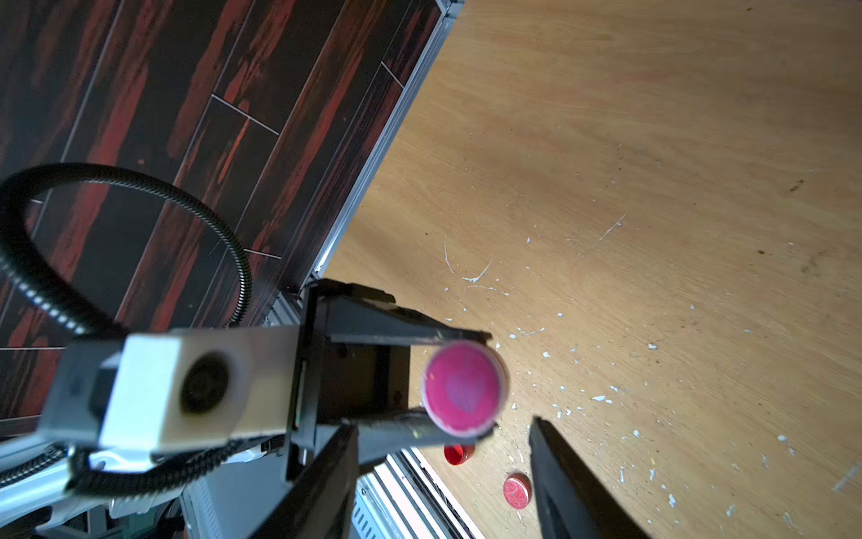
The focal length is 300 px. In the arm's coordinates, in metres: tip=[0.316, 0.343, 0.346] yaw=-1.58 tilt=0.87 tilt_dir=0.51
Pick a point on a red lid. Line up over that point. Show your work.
Red lid: pixel (516, 487)
Going straight down, the gripper lands at: (462, 428)
Gap right in the image ≈ -0.082 m (as if seen from straight overhead; perspective puts the point's pixel right of the landing spot)
Gap up in the image ≈ -0.128 m
Image right, in the arm's axes = (cos(yaw), sin(yaw)) = (cos(-1.58), sin(-1.58)) = (-0.009, -1.000)
Image up, in the arm's axes = (-sin(yaw), cos(yaw)) = (1.000, -0.009)
Move = gap right × image right + gap up × image up = -0.082 × (-0.009, -1.000) + (-0.128) × (1.000, -0.009) = (-0.127, 0.083) m
Goal = tip + move = (0.316, 0.343) + (-0.127, 0.083) = (0.189, 0.426) m
Length of the move = √((-0.127)² + 0.083²) = 0.152 m
Lined up already (within 0.02 m)? 0.152 ≥ 0.02, so no
